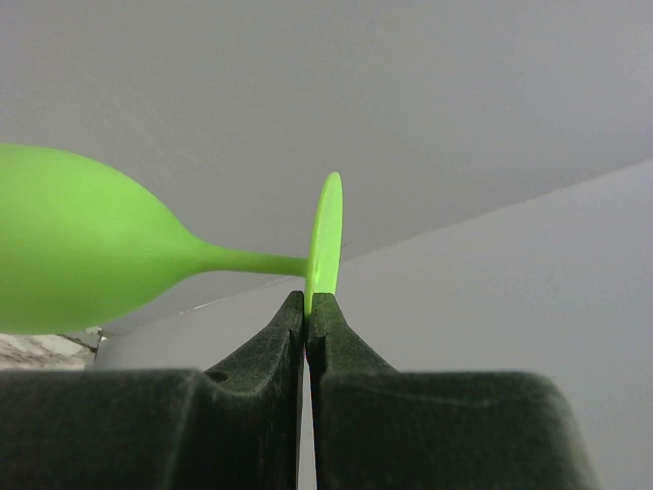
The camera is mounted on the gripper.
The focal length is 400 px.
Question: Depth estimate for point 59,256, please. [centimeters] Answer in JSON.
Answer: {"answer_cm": 13.5}

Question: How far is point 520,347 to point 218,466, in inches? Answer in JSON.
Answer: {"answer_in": 17.3}

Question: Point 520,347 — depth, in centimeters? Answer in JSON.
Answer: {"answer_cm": 41.3}

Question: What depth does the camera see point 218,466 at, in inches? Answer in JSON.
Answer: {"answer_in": 1.4}

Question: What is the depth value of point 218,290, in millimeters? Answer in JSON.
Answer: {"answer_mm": 588}

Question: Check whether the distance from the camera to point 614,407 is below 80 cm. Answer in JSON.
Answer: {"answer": true}

